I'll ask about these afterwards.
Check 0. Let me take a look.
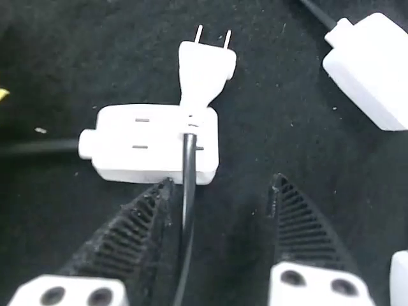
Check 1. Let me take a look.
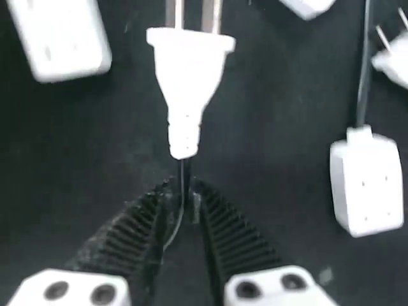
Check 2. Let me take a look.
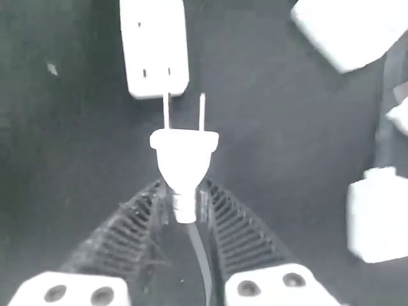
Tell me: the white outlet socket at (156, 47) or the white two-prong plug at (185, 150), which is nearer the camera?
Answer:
white two-prong plug
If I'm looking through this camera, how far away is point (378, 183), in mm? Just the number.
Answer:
182
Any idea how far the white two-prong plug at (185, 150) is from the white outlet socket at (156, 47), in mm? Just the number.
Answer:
63
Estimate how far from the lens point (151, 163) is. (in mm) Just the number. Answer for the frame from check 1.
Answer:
161
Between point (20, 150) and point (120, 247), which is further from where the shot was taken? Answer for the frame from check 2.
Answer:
point (20, 150)
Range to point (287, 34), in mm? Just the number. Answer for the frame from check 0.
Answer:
138
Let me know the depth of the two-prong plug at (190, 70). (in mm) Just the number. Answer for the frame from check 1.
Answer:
106
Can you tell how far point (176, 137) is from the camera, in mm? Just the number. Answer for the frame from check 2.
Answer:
111
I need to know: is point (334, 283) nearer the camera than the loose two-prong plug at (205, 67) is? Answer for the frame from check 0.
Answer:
Yes.
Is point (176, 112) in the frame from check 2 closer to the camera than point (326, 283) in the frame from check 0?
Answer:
No.
